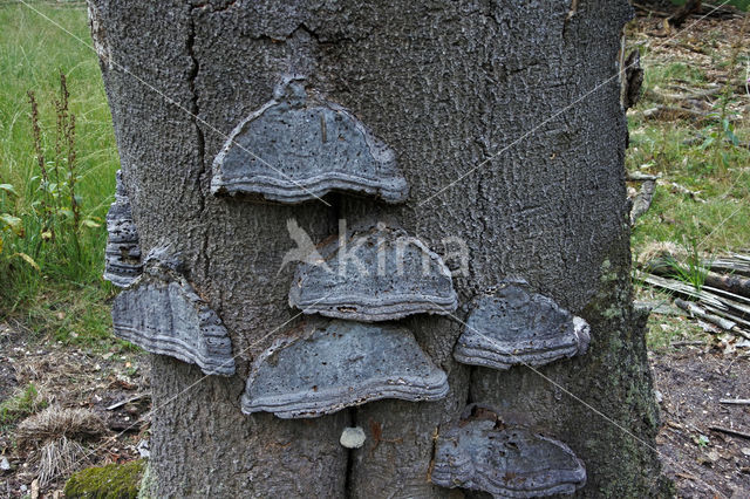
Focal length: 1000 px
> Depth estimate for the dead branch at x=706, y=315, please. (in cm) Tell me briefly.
The dead branch at x=706, y=315 sits 211.8 cm from the camera.
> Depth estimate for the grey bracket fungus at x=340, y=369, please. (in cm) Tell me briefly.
The grey bracket fungus at x=340, y=369 sits 113.8 cm from the camera.
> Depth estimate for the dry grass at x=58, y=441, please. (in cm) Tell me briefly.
The dry grass at x=58, y=441 sits 161.4 cm from the camera.
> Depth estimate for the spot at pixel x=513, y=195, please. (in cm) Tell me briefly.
The spot at pixel x=513, y=195 sits 117.0 cm from the camera.
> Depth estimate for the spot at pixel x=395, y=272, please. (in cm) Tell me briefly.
The spot at pixel x=395, y=272 sits 112.5 cm from the camera.
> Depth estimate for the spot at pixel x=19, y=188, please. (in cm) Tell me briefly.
The spot at pixel x=19, y=188 sits 221.0 cm from the camera.
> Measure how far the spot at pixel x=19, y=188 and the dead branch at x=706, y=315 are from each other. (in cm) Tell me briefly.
Straight-line distance, the spot at pixel x=19, y=188 to the dead branch at x=706, y=315: 151.1 cm.
